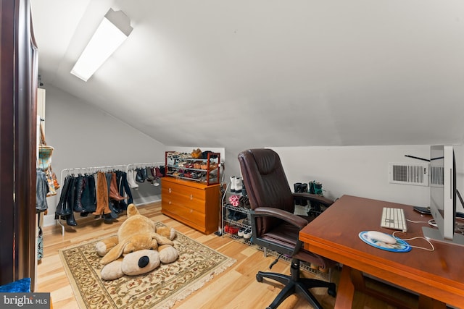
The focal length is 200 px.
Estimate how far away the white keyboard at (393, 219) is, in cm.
120.3
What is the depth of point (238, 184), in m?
2.568
